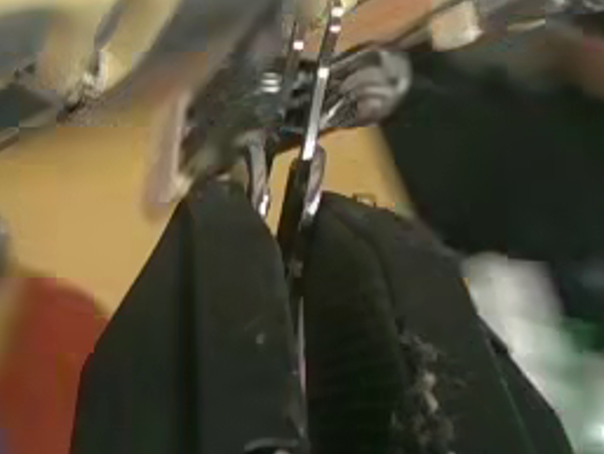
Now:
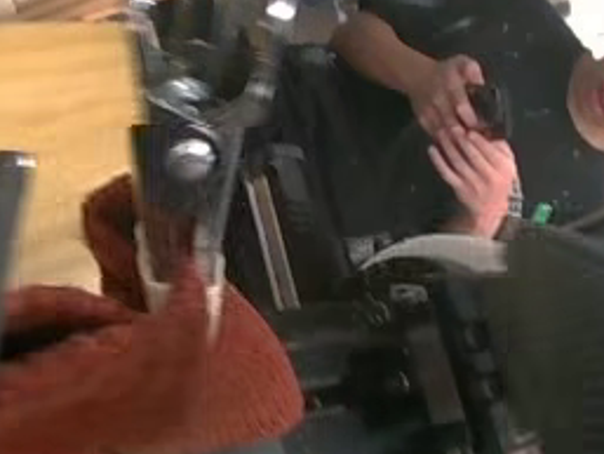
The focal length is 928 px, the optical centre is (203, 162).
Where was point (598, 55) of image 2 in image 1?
out of view
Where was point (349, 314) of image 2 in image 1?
moved
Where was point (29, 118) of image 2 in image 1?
hidden
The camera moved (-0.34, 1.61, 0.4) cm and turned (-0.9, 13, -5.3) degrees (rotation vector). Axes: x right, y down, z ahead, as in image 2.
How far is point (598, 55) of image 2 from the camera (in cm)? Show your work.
Same point in image 1: out of view, so can't triangulate
Estimated depth ≈ 109.5 cm
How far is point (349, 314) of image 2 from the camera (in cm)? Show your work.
Same point in image 1: it moved, so can't triangulate
Estimated depth ≈ 18.8 cm
